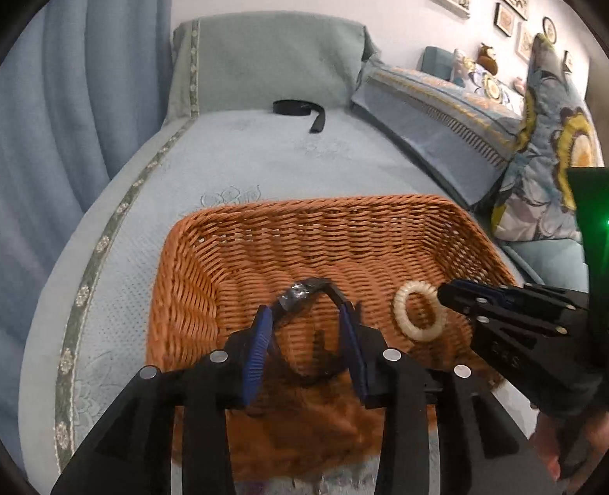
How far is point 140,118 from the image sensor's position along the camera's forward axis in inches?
23.32

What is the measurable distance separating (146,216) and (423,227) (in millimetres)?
364

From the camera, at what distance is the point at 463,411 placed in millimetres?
46

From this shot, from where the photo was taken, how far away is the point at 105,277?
0.210 metres

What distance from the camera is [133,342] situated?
164mm

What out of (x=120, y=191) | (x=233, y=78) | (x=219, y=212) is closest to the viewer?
(x=219, y=212)

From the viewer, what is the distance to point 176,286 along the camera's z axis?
146 millimetres

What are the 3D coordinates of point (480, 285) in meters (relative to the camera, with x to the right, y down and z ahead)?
(0.136, 0.029, 0.147)

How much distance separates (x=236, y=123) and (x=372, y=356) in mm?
732

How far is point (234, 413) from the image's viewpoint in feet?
0.422

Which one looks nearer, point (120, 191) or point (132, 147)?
point (120, 191)

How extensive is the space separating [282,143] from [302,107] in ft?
1.189

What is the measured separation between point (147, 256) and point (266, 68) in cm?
85.0

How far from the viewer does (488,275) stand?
0.182 metres

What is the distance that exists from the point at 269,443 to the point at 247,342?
0.258ft

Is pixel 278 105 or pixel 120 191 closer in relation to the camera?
pixel 120 191

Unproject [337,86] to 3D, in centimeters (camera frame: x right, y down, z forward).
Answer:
(13.2, -65.0, 80.1)

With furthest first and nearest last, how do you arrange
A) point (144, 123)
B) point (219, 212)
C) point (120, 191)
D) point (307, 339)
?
point (144, 123)
point (120, 191)
point (219, 212)
point (307, 339)

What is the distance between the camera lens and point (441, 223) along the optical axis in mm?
237

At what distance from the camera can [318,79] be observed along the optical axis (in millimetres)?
776

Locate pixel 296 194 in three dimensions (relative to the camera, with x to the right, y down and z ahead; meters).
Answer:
(-0.011, -0.076, 0.337)

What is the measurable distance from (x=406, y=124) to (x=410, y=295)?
56.3 cm

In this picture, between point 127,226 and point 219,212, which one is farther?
point 127,226
